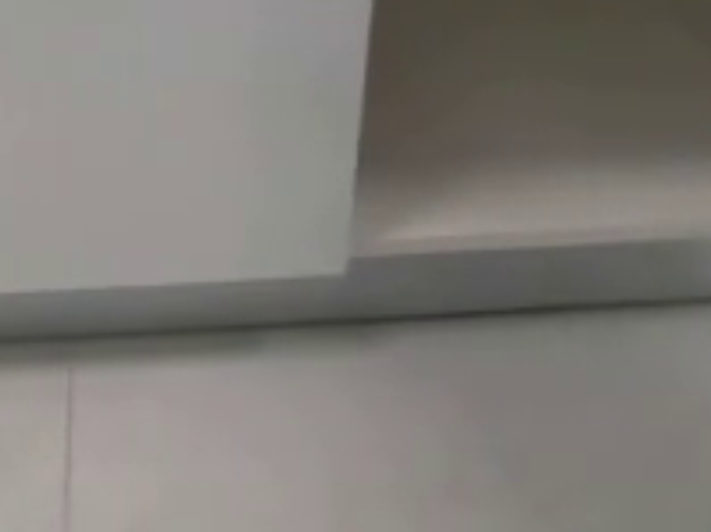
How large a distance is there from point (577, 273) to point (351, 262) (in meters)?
0.192

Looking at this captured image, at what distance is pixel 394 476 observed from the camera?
88.0cm

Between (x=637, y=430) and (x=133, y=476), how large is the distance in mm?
386

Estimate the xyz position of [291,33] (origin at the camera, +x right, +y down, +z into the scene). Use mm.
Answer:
(-41, -144, 729)

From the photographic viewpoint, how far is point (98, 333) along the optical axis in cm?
94.0

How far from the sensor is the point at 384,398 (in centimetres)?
92.8

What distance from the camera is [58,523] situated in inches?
32.47

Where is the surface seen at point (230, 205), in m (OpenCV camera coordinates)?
(-0.088, -0.042, 0.814)

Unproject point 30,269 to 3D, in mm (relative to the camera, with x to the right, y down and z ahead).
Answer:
(-232, 3, 819)

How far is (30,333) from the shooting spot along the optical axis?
3.043 feet

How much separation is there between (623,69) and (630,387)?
0.278 meters

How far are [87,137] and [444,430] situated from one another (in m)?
0.358

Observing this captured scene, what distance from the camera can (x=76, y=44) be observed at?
2.313 feet

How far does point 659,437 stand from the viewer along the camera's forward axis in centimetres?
93.0

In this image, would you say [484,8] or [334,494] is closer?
[334,494]

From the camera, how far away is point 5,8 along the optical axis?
0.680m

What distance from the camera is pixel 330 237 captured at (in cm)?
85.0

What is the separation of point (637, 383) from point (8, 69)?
1.800 ft

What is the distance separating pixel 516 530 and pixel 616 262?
249 mm
